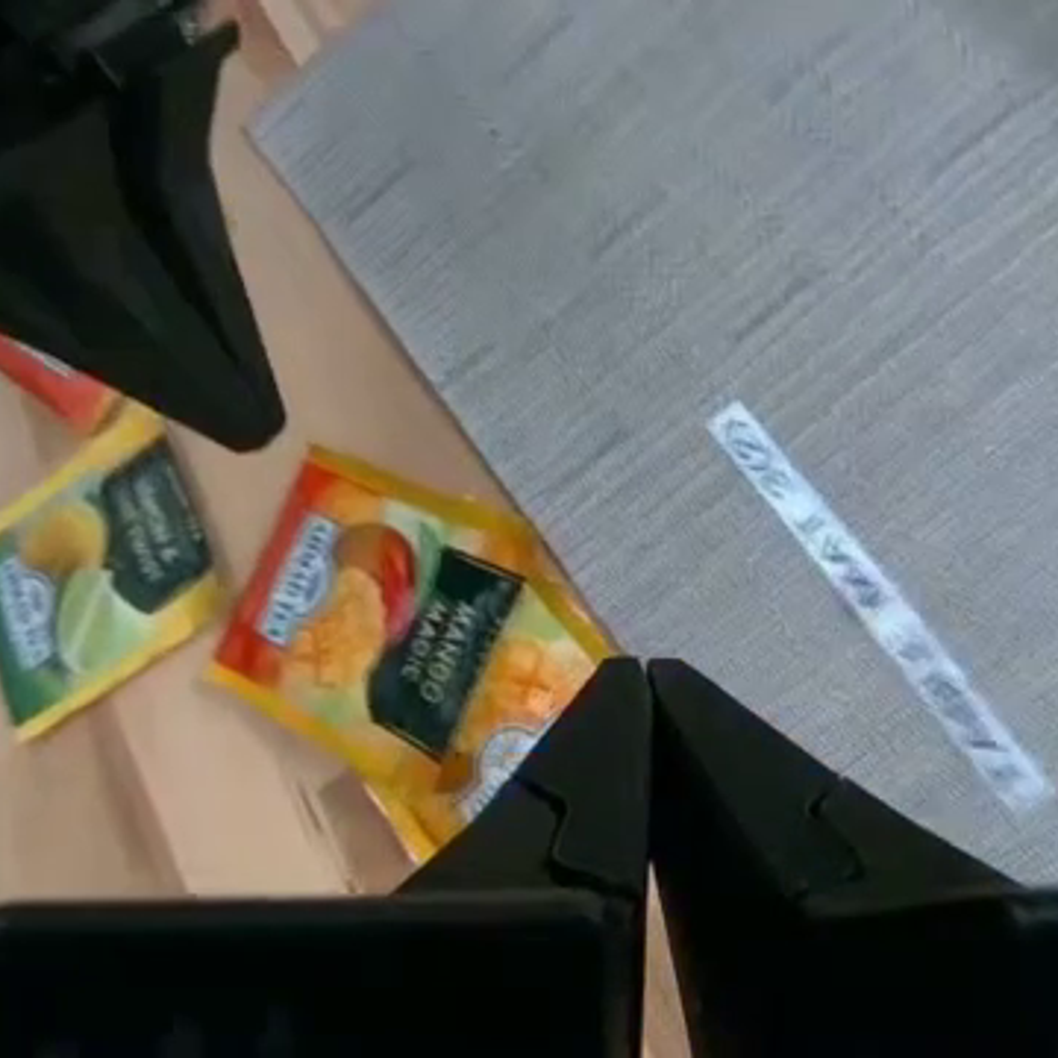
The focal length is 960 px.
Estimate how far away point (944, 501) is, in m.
0.194
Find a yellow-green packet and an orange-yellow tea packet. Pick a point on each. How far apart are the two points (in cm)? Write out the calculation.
Yellow-green packet: pixel (89, 571), depth ≈ 25.9 cm
Orange-yellow tea packet: pixel (404, 648), depth ≈ 21.6 cm
Gap across the image ≈ 9.4 cm
Depth gap = 25.9 − 21.6 = 4.3 cm
Total distance = √(gap across the image² + depth gap²) = √(9.4² + 4.3²) = 10.3 cm
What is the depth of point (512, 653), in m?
0.210
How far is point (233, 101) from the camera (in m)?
0.276
